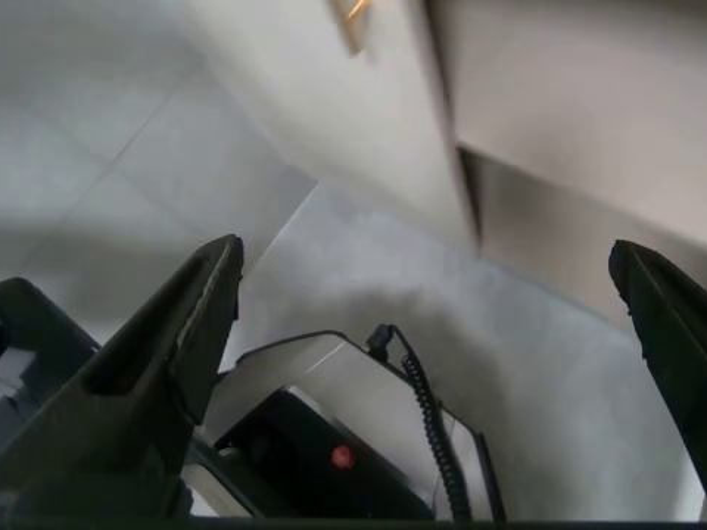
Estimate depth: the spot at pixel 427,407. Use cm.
Depth: 58.1 cm.
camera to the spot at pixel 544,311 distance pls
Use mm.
Somewhere near 746 mm.
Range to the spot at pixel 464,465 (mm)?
551 mm or so.
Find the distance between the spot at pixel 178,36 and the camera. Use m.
Depth: 0.614 m.
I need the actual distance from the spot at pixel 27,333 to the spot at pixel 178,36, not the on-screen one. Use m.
Estimated: 0.384 m.
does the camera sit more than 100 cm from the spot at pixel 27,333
no
